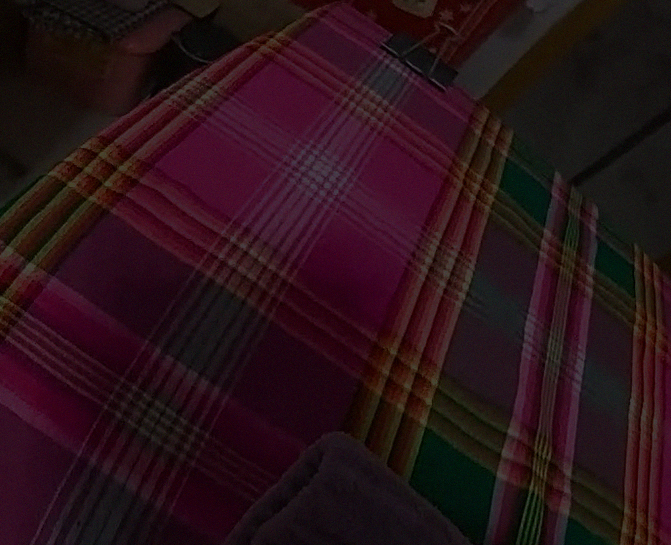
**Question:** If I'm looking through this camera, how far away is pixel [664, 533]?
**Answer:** I'd estimate 24.4 centimetres.

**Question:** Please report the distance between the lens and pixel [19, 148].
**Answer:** Somewhere near 102.1 centimetres.

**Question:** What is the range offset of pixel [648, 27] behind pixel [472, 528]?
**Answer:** Roughly 112.1 centimetres.

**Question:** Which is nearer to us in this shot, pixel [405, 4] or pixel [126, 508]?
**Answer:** It's pixel [126, 508].

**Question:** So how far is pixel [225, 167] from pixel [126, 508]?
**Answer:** They're about 14.0 centimetres apart.

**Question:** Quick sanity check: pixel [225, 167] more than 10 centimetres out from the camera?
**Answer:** Yes.

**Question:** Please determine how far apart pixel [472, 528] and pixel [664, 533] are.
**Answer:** About 12.5 centimetres, straight-line.

